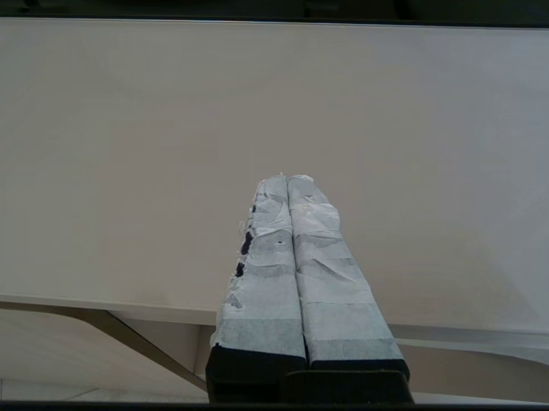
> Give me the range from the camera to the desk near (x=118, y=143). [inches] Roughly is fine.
11 in
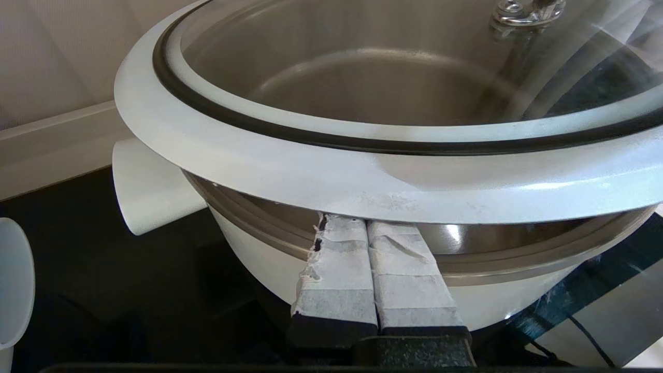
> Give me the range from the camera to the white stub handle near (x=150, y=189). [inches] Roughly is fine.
8 in
